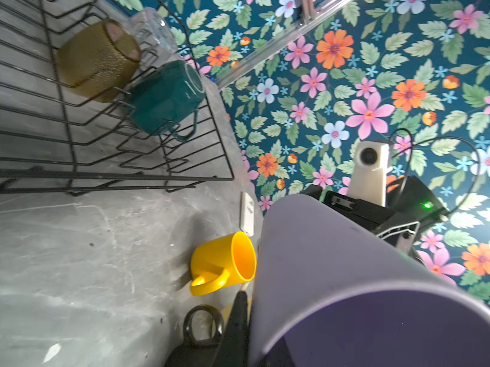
If the camera pans steadily, which direction, right or left, keeps the cup in view the longest?

left

Suppose a robot must pull the cup, not push it, so it lines up with the image centre. Which side of the cup should the gripper hold, right or left?

right

Which side border of the image, right or left, has less space between it and the dish rack at pixel column 55, row 142?

left

